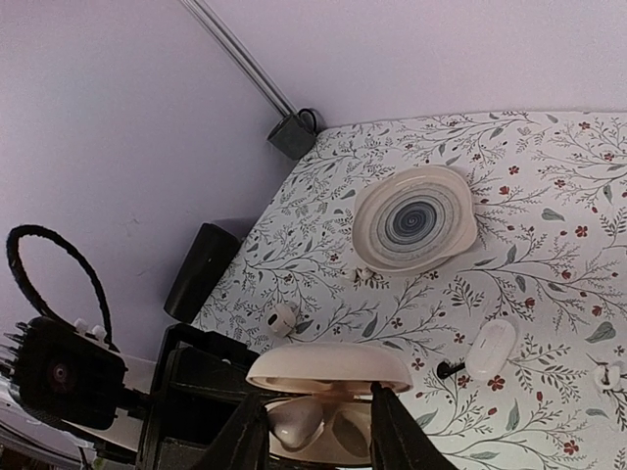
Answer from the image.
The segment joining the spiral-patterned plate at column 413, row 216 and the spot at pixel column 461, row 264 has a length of eleven centimetres.
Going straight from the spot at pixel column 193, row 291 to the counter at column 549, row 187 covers sixty-five centimetres.
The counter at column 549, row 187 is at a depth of thirty-six centimetres.
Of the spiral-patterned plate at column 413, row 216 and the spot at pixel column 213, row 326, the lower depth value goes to the spiral-patterned plate at column 413, row 216.
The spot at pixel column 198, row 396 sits thirteen centimetres from the camera.
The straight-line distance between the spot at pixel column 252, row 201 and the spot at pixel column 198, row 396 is seventy centimetres.
